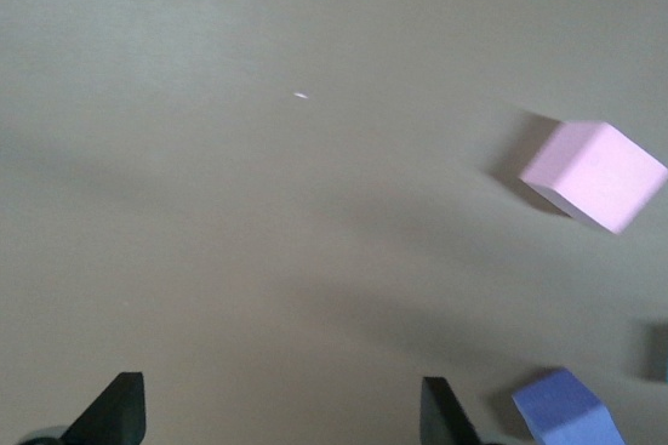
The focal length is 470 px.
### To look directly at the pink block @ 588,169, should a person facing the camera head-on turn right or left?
Left.

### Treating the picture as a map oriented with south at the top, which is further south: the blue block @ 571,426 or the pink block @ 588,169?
The pink block.

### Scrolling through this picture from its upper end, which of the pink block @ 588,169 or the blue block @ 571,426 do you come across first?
The pink block.

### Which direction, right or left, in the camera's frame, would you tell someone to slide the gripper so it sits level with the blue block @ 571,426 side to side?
Right.

